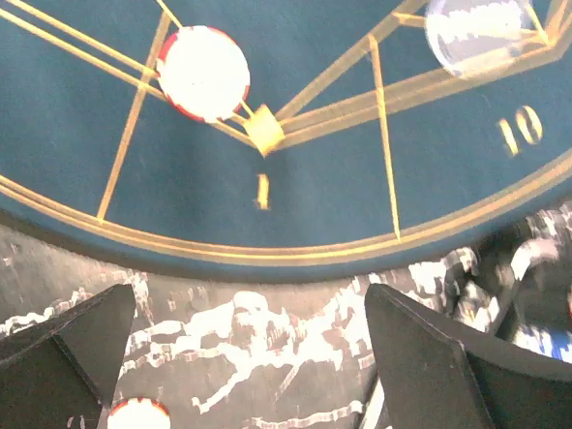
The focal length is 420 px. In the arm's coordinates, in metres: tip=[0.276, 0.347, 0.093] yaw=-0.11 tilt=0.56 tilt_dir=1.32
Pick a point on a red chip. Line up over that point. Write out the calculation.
Red chip: at (137, 418)
Where the gripper would land: (236, 231)
Error right in the picture ≈ -0.060 m
Error up in the picture ≈ -0.119 m
Picture right, in the arm's axes = (cos(yaw), sin(yaw)) = (cos(-0.11), sin(-0.11)) = (0.994, -0.110)
Picture up, in the arm's axes = (-sin(yaw), cos(yaw)) = (0.110, 0.994)
Move = error right * picture right + error up * picture up = -0.060 * (0.994, -0.110) + (-0.119) * (0.110, 0.994) = (-0.073, -0.112) m
Target = tip + move = (0.276, 0.347) + (-0.073, -0.112) = (0.203, 0.235) m
Length of the move = sqrt((-0.073)^2 + (-0.112)^2) = 0.134 m
Already lined up (within 0.02 m)? 0.134 >= 0.02, so no
